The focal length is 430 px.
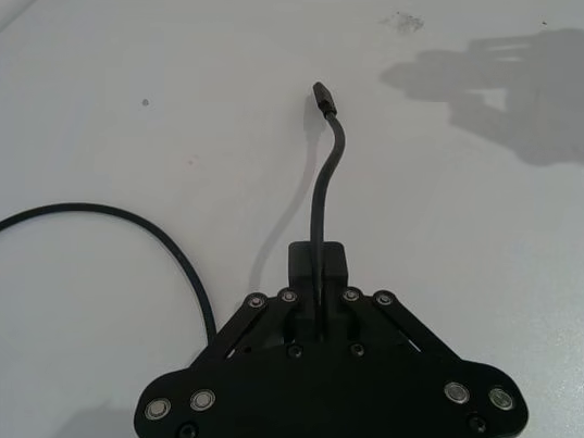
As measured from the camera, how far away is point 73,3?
0.35 m

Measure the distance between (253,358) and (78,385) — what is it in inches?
5.36

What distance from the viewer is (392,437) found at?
8.8cm

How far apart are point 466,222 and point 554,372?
0.08 metres

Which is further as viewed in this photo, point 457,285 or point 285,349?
point 457,285

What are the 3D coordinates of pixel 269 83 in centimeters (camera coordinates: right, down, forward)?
(-1.5, -8.8, 28.1)

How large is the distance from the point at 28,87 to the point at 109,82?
6.0 centimetres

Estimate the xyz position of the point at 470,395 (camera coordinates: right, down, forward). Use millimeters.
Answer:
(41, 41, 97)

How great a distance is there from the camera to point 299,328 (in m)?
0.14

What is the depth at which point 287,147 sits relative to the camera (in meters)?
0.26

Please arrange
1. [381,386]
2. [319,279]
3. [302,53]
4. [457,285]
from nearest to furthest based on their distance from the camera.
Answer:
1. [381,386]
2. [319,279]
3. [457,285]
4. [302,53]

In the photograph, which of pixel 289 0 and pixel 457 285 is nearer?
pixel 457 285

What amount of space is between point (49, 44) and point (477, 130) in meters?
0.31

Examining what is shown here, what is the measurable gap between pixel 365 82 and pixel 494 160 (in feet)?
0.30

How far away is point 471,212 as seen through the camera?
224 millimetres

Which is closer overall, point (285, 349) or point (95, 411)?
point (285, 349)

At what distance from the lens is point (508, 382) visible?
0.10 metres

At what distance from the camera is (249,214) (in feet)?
0.79

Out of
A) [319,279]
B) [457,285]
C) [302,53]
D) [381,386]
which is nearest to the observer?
[381,386]

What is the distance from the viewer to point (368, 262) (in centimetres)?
21.6

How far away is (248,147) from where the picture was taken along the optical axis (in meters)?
0.26

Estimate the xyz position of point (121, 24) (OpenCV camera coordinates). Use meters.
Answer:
(-0.129, -0.147, 0.327)

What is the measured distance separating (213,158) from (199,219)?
1.63 inches
